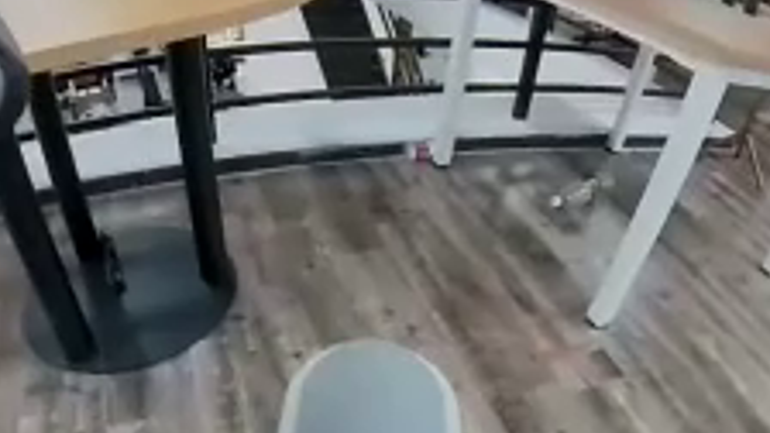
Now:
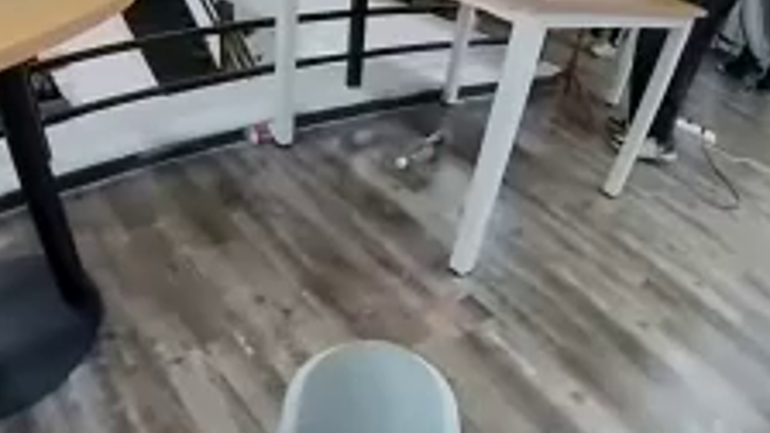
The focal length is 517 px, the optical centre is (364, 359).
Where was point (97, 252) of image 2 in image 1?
[242, 237]
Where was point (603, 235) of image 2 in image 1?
[754, 314]
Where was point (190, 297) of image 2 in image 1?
[322, 296]
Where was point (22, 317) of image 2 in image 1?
[159, 283]
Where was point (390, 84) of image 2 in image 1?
[557, 121]
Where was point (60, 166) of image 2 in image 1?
[222, 150]
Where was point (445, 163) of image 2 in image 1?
[600, 209]
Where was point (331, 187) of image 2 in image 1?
[480, 214]
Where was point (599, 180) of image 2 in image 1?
[759, 255]
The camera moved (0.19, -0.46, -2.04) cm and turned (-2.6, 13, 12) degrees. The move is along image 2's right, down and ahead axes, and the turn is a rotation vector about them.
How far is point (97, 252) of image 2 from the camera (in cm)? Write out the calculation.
Match in image 1: (242, 237)
Lens distortion: too large to triangulate
Depth ≈ 138.0 cm
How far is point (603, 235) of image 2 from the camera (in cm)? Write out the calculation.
Match in image 1: (754, 314)
Lens distortion: too large to triangulate
Depth ≈ 167.4 cm
